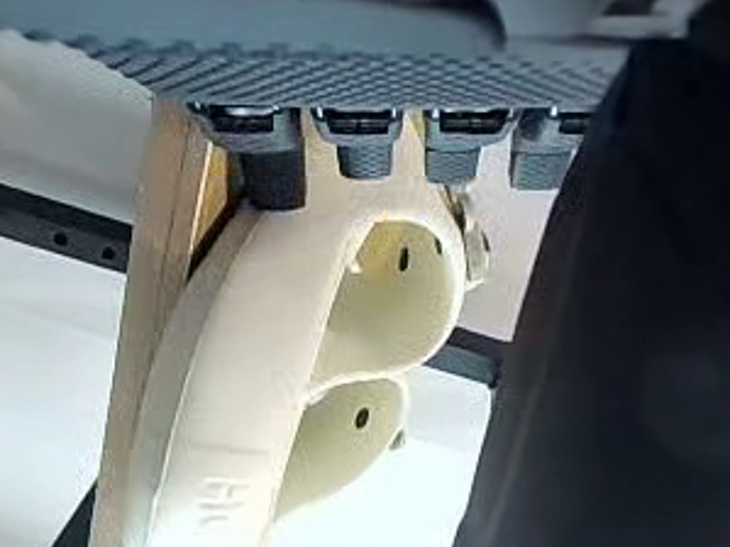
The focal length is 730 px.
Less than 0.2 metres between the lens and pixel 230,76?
yes

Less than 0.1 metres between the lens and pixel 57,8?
yes

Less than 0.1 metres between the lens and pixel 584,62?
yes

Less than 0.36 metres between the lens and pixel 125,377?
yes

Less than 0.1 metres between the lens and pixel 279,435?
no

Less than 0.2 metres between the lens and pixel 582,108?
yes

